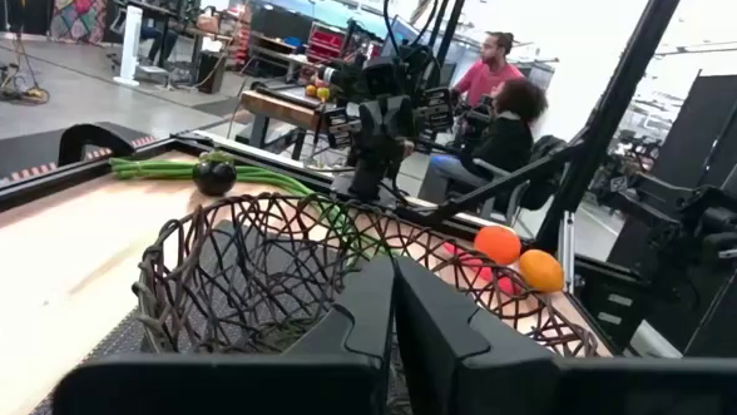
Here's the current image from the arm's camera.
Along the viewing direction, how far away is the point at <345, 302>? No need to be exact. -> 3 in
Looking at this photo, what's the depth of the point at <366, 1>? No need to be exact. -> 192 in
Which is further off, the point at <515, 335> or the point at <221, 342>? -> The point at <221, 342>
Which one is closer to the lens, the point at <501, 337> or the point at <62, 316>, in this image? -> The point at <501, 337>
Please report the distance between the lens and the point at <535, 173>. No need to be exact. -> 29 in
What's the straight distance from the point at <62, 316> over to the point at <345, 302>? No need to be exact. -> 13 in
